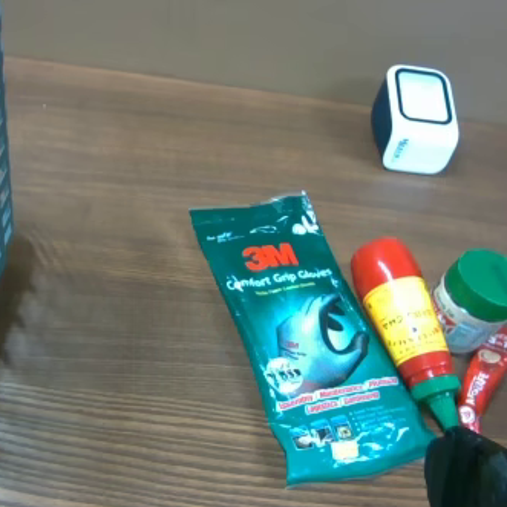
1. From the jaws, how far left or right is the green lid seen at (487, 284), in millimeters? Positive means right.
+245
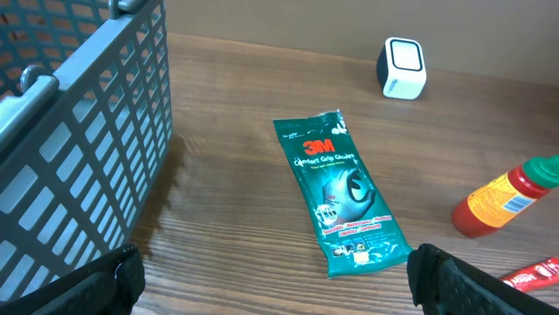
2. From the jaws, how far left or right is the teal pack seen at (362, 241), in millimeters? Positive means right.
+113
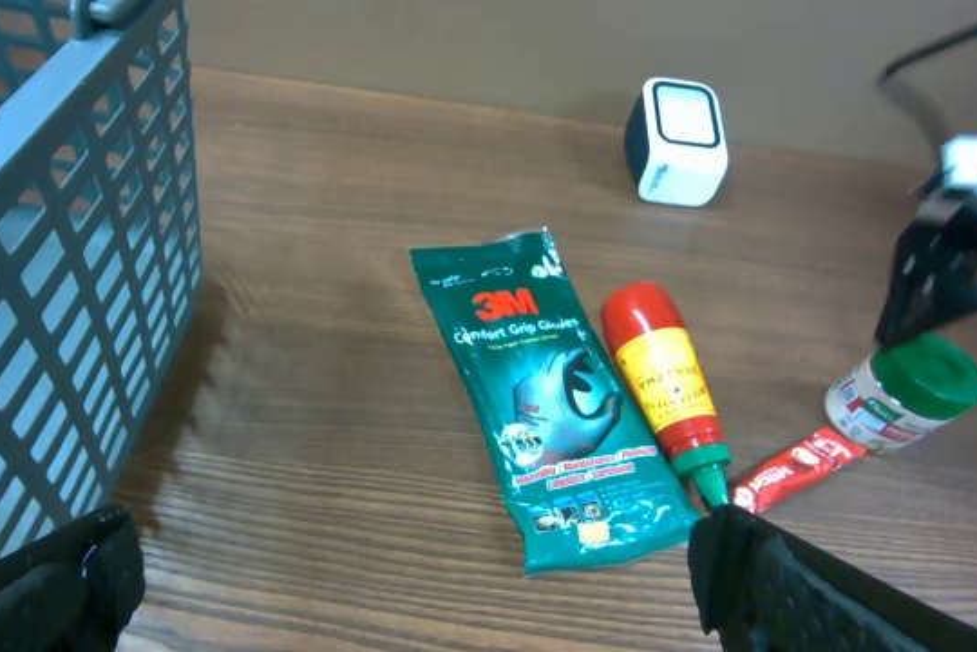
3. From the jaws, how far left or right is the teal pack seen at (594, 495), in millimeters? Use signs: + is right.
+113
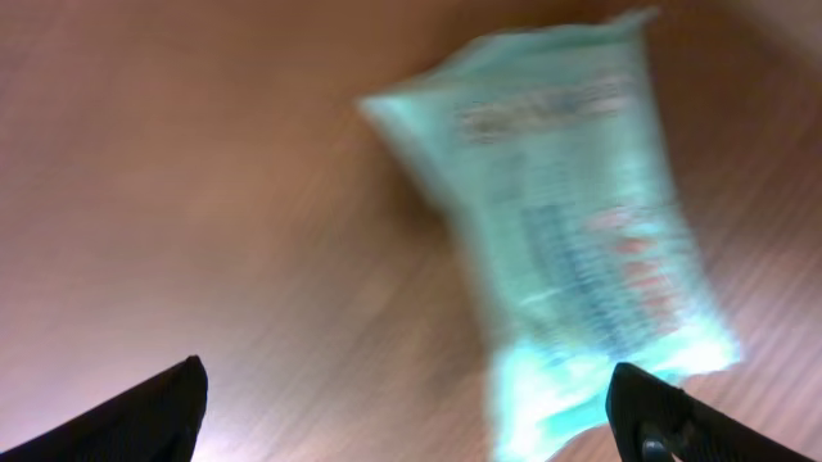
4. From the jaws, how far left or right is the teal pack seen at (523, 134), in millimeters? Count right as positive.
+35
